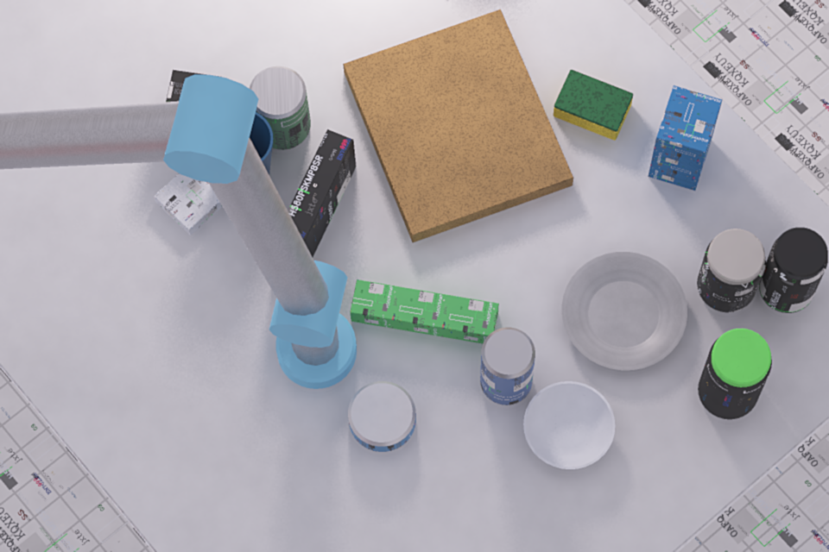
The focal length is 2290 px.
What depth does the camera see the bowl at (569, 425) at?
approx. 2.88 metres
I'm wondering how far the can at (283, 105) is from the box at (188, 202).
approx. 0.18 metres
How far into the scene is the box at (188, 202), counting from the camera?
approx. 2.97 metres
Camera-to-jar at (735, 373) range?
approx. 2.75 metres
